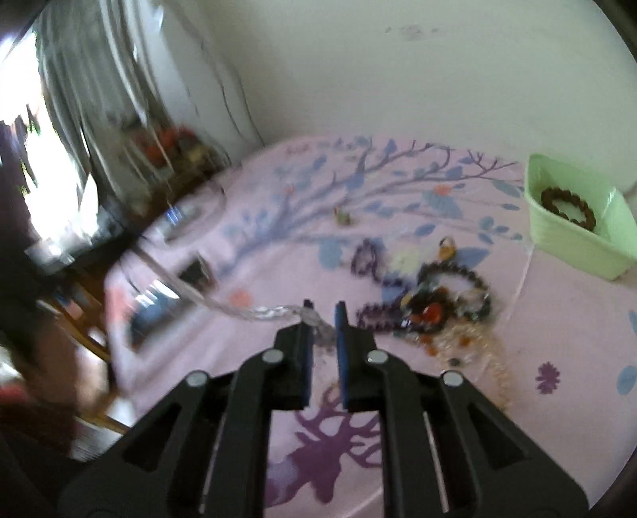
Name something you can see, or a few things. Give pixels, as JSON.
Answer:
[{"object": "tray", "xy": [573, 235]}, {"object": "clear chain", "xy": [247, 314]}]

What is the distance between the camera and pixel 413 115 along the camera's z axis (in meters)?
0.363

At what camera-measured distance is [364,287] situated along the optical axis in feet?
0.723

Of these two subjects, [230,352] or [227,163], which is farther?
[227,163]

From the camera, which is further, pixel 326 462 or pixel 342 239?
pixel 342 239

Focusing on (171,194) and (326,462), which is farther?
(171,194)

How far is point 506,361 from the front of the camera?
0.130 metres

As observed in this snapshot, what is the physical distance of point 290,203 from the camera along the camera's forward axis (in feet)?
1.194

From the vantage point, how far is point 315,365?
0.592ft

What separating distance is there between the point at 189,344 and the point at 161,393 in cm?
7.0

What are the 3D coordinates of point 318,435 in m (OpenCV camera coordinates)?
(-0.003, 0.130, 0.139)

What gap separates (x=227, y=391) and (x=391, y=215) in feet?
0.852

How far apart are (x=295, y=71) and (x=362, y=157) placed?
10.70 inches

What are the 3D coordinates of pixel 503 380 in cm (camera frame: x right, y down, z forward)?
(13.0, 9.2, 12.2)

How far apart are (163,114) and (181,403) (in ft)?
3.686

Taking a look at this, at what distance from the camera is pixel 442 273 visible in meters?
0.204

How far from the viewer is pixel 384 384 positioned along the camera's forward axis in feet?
0.216

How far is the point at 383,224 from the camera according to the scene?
0.273m
